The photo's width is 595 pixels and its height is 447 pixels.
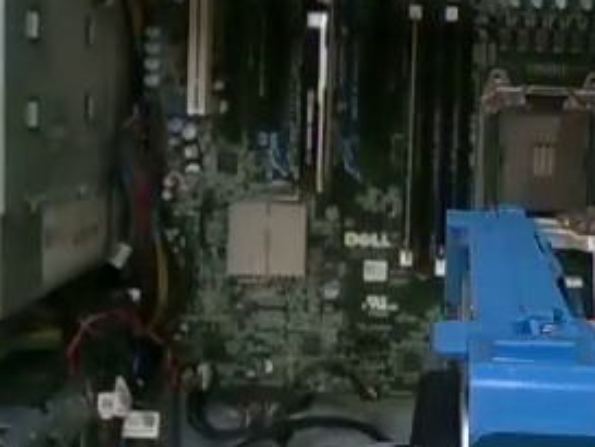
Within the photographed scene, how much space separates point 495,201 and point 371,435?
16.4 centimetres

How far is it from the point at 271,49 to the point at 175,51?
54mm

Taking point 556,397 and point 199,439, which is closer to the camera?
point 556,397

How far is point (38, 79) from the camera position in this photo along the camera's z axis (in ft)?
1.311

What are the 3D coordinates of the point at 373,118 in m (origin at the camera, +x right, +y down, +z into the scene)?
(0.044, -0.060, 0.498)

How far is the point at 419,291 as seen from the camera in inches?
20.14

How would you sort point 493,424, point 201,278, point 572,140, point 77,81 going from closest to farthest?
point 493,424 → point 77,81 → point 572,140 → point 201,278

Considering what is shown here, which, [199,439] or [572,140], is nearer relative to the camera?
[572,140]

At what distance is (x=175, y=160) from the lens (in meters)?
0.516

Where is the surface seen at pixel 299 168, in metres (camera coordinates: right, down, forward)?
(0.002, -0.032, 0.509)

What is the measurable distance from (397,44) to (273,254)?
14.1cm

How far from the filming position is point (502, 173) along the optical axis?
1.609 ft

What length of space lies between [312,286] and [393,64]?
139mm

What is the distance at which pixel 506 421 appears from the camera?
0.111m

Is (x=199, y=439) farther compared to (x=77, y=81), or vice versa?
(x=199, y=439)

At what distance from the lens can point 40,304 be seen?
0.502 m

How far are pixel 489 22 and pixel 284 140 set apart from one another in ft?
0.447

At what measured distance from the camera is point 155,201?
52.0 centimetres

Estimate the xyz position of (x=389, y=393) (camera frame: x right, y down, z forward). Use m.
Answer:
(0.056, 0.102, 0.528)

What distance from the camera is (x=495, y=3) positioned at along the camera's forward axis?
1.559 ft

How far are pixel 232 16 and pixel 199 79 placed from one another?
41 mm

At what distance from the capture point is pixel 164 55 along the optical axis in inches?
19.85

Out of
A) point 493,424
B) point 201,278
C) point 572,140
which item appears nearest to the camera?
point 493,424
